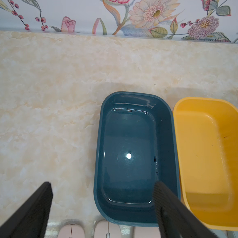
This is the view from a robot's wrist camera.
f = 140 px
Prompt: With 10 centimetres more along my pointing direction, would I still be short of the dark blue bin @ (130,141)? (yes/no)
Response: Yes.

Prompt: how much do we shift the wrist sideways to center the fingers on the dark blue bin @ (130,141)
Answer in centimetres. Number only. Use signs: + is right.
Response: 6.6

